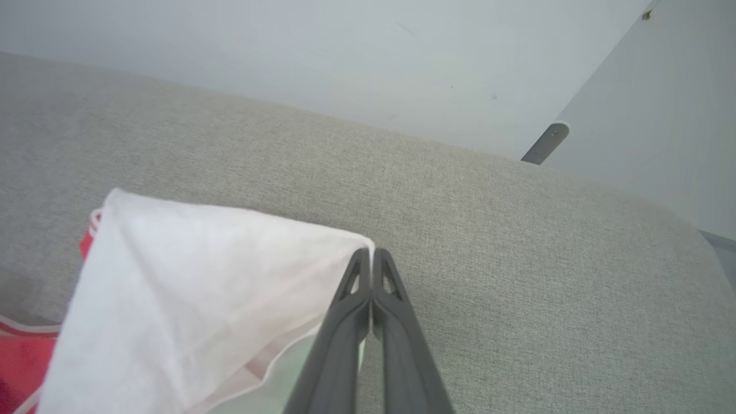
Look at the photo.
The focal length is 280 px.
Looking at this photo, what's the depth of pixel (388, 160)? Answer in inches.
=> 10.7 inches.
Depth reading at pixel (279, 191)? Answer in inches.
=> 9.2 inches.
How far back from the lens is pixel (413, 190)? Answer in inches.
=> 10.0 inches.
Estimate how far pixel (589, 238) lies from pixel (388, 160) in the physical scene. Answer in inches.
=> 7.8 inches.
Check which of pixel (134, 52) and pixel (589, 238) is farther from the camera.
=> Pixel (134, 52).
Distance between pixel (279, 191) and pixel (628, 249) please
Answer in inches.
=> 12.5 inches.
